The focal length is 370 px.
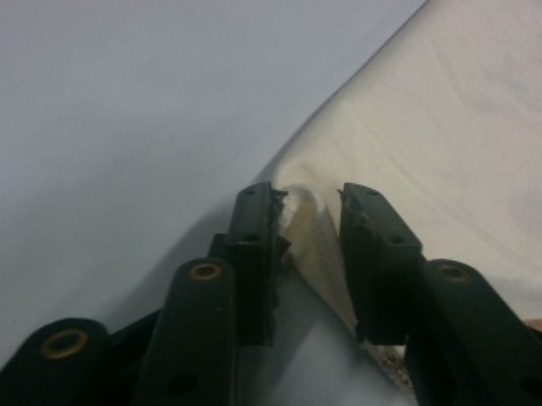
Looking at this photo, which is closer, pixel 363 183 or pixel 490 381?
pixel 490 381

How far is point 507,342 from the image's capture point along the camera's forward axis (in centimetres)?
5.4

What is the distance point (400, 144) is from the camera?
0.455 feet

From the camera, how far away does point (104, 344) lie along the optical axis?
59 millimetres

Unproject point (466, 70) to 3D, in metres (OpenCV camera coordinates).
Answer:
(0.091, -0.062, 0.170)

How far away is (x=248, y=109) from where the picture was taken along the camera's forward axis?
13.0cm

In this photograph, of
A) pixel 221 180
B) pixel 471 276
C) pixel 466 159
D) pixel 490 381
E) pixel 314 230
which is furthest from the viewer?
pixel 466 159

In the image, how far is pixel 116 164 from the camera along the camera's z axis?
11.0 cm

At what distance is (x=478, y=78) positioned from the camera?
16.9cm

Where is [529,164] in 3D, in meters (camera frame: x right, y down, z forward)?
(0.107, -0.016, 0.150)

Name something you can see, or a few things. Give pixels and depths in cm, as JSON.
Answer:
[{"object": "cream cloth", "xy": [505, 127], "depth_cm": 15.8}]

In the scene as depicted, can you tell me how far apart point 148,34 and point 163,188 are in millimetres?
65

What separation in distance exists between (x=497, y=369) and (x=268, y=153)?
90 mm

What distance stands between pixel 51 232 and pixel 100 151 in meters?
0.028

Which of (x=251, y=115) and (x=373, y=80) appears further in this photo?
(x=373, y=80)

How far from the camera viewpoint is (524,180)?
0.477ft

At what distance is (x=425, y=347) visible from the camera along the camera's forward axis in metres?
0.066

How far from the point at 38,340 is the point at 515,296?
4.72 inches
